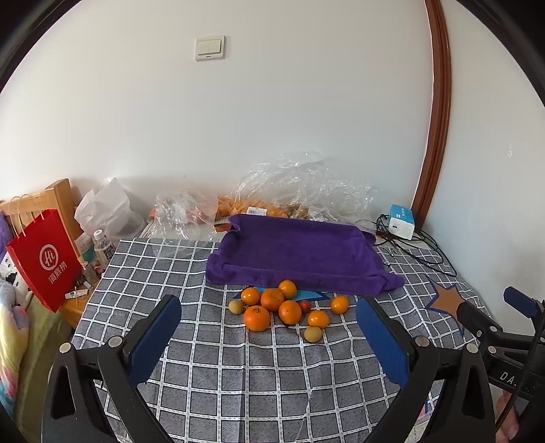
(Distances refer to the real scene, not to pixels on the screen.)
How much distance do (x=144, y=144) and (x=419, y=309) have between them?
2.911 feet

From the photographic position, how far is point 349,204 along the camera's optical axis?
24.33 inches

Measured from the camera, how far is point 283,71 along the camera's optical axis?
1.548ft

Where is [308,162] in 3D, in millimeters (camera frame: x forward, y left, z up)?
(613, -121, 230)

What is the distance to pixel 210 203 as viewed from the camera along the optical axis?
55.0 cm

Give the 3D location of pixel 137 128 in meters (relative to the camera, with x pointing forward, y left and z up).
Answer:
(0.524, 0.434, 0.359)

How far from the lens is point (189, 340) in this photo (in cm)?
27.9

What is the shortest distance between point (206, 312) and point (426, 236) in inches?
30.53

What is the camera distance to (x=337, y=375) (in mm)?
246

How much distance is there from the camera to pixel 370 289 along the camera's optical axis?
1.219 ft

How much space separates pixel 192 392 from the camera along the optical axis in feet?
0.695

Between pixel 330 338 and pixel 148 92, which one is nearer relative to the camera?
pixel 330 338

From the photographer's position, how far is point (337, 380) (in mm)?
240

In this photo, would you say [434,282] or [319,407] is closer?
[319,407]

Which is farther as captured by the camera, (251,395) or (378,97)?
(378,97)

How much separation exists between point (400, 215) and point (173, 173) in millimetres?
755

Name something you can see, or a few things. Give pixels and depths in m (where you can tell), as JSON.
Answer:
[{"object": "red paper bag", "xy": [44, 259]}, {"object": "grey checked cloth", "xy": [238, 375], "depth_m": 0.240}, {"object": "purple towel", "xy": [300, 252], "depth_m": 0.482}]

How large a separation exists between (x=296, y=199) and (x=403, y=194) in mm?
448
